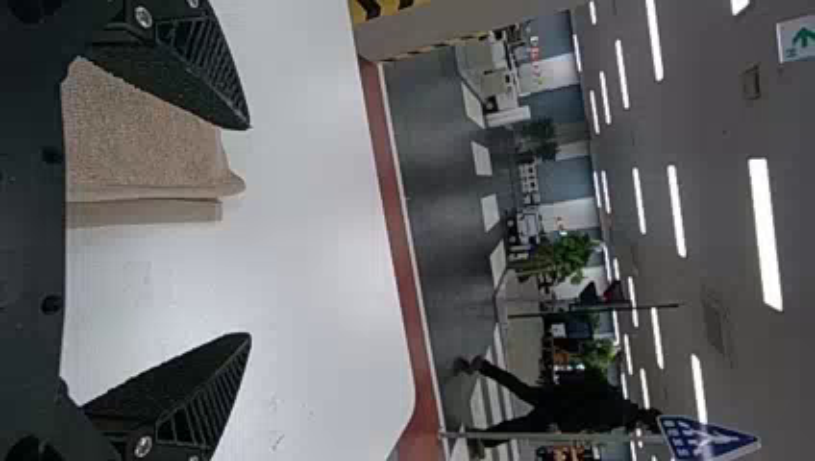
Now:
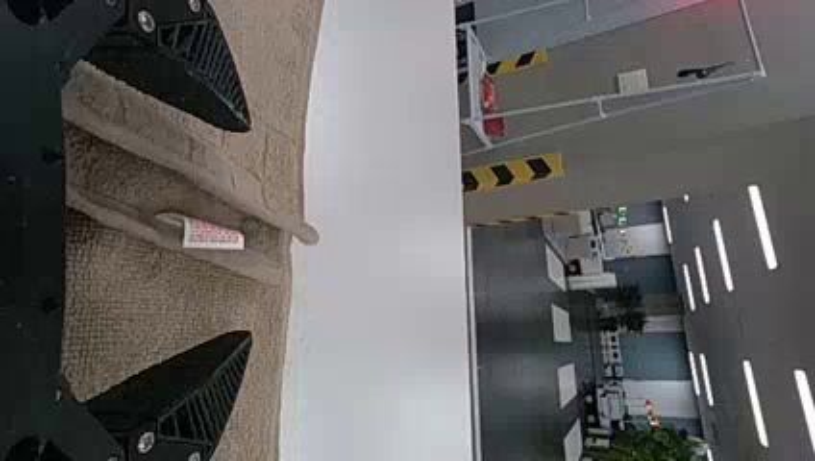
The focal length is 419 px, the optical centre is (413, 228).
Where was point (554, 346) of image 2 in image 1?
[476, 180]
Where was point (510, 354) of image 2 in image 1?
[435, 188]
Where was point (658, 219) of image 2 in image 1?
[569, 49]
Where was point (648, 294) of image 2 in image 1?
[560, 125]
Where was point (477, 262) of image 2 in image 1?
[394, 101]
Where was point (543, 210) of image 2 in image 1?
[450, 35]
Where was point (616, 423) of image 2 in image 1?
[533, 239]
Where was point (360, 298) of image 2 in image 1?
[256, 20]
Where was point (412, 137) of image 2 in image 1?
out of view
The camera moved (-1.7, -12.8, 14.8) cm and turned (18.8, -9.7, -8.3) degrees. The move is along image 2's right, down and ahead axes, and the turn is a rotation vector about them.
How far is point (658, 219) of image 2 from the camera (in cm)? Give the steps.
Match in image 1: (569, 49)
Lens distortion: small
Without the rotation = (569, 49) rotated by (-18.8, 9.7, 8.3) degrees = (656, 217)
Parallax in x = 656 - 658 = -2 px, too small to triangulate
Estimated depth: about 1183.9 cm
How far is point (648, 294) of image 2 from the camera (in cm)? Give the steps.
Match in image 1: (560, 125)
Lens distortion: small
Without the rotation = (560, 125) rotated by (-18.8, 9.7, 8.3) degrees = (647, 291)
Parallax in y = 291 - 294 = -3 px, too small to triangulate
Estimated depth: about 1208.7 cm
